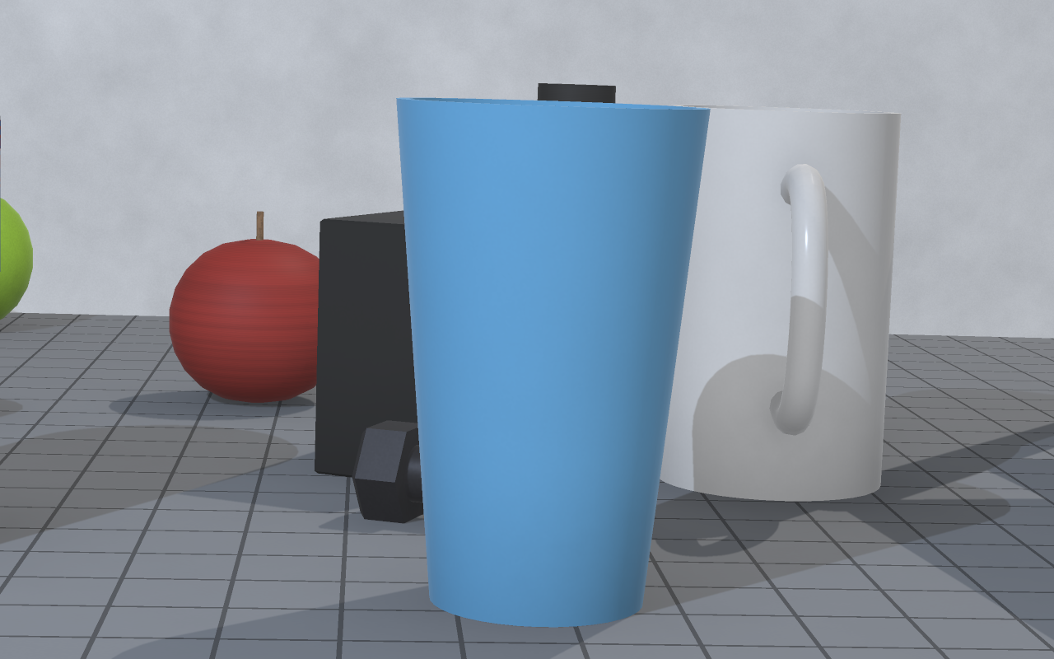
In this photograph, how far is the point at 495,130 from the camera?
44.9cm

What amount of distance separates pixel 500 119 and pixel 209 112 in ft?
2.531

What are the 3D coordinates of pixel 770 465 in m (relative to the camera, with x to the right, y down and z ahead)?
(0.071, 0.040, 0.618)

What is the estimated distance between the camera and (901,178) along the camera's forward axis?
1.229 m

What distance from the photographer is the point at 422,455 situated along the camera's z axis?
0.483m

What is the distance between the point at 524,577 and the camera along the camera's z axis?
0.468 m

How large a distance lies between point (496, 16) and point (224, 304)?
50.4 cm

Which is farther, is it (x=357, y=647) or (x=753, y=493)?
(x=753, y=493)

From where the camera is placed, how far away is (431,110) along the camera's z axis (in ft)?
1.502

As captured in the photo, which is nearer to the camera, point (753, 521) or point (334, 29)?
point (753, 521)

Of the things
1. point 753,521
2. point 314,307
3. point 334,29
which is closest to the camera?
point 753,521

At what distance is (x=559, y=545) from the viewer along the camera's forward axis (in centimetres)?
46.7

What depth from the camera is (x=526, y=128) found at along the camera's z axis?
447mm

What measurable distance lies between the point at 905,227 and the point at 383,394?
0.667 metres

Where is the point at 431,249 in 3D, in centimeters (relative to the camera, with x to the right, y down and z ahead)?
(-2.1, -1.8, 46.5)

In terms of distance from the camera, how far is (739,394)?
2.025ft

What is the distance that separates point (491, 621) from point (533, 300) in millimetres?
74
